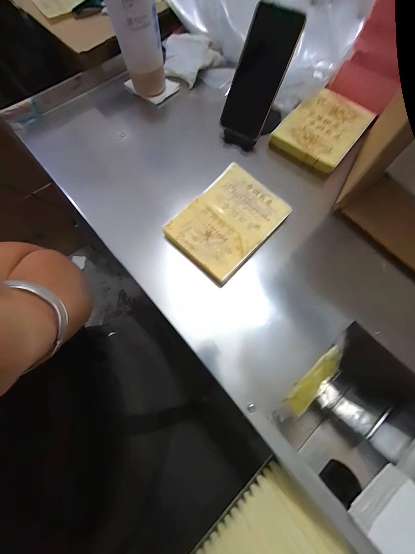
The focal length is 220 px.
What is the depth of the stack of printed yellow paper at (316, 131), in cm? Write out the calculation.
Edge pixels: (345, 98), (296, 159)
Real size ≈ 14.3 cm
Size in the image = √((345 − 296)² + (159 − 98)²) = 78 px
Depth = focal length × real size / size in the image = 220 × 14.3 / 78 = 40.3 cm
